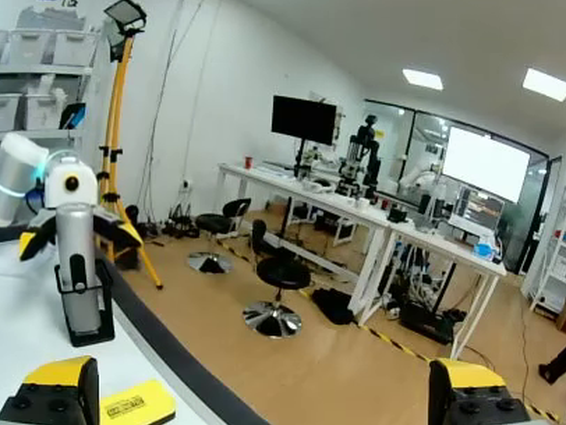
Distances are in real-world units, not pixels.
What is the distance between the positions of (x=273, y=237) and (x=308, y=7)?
8.531 feet

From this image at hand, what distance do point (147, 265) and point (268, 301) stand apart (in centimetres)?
86.7

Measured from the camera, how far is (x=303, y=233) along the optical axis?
3559 millimetres

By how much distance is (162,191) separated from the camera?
2.76 metres

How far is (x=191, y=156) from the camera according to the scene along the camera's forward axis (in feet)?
9.61

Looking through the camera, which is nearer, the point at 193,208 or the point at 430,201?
the point at 430,201

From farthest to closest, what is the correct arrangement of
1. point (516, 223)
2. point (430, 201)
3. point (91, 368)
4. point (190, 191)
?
1. point (516, 223)
2. point (190, 191)
3. point (430, 201)
4. point (91, 368)

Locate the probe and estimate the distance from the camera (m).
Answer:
(73, 245), 0.283 m

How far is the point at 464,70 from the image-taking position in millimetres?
2981

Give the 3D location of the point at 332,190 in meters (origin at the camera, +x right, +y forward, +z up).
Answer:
(0.382, 2.250, 0.174)

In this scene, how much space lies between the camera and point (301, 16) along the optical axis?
9.825 feet

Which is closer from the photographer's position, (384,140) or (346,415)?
(346,415)

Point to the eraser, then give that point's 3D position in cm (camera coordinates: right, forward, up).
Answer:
(134, 413), at (-15.3, 22.5, -20.8)

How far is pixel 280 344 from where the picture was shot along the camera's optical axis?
1.55 metres

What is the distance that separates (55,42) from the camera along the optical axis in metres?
1.16

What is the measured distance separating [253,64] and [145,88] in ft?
4.64

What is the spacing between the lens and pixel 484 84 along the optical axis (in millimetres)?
3078

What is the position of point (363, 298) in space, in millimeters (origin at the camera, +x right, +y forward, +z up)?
(573, 1963, -601)

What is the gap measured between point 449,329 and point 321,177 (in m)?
1.79
